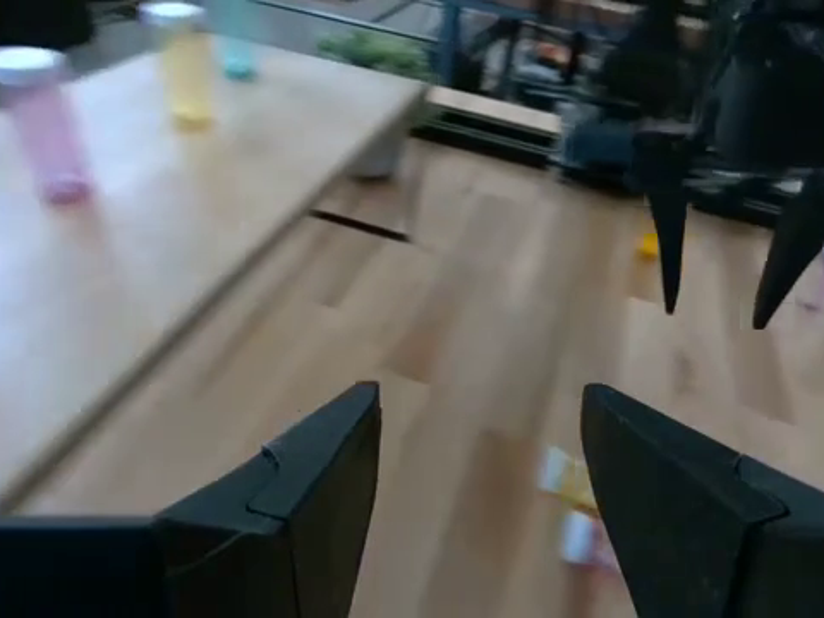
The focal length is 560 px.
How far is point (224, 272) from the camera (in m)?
0.234
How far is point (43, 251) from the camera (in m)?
0.229
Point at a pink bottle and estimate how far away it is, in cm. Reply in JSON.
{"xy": [23, 69], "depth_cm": 21.5}
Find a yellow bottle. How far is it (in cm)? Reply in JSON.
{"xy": [191, 88], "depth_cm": 31.8}
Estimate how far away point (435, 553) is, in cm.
30.6
